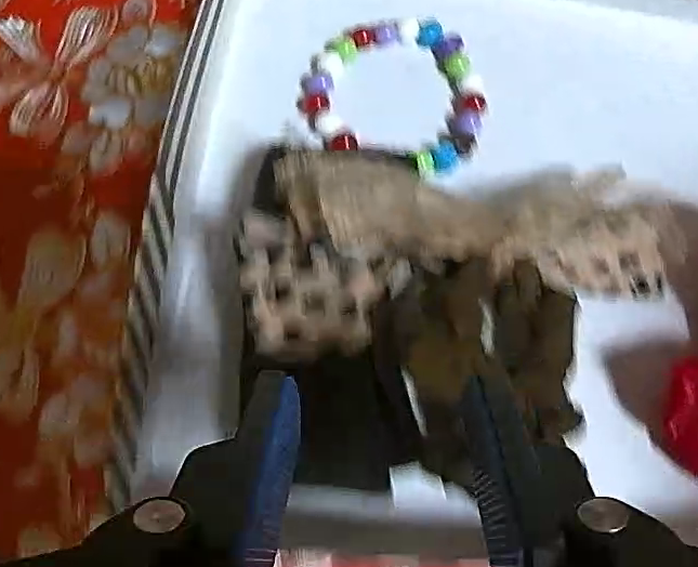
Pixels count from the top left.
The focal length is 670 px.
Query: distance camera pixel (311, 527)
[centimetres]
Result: 19.0 centimetres
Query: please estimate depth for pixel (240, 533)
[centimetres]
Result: 8.1 centimetres
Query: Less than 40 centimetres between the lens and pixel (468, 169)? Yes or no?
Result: yes
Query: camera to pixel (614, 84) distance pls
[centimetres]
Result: 24.8 centimetres
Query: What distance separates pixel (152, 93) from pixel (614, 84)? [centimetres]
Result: 18.6 centimetres
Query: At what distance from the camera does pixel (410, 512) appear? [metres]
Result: 0.194 metres
